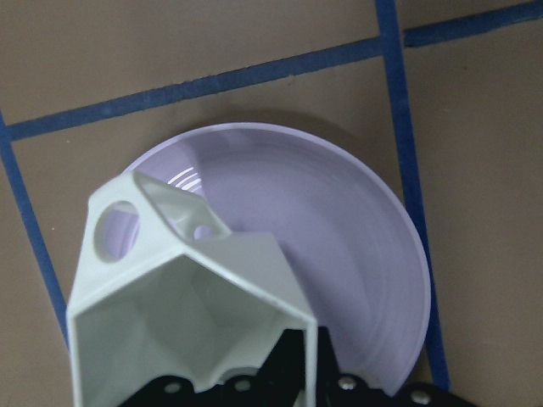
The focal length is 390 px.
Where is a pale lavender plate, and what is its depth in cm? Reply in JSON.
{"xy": [277, 180], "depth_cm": 22.7}
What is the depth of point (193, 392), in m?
0.11
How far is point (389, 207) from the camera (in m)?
0.21
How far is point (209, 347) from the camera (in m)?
0.20
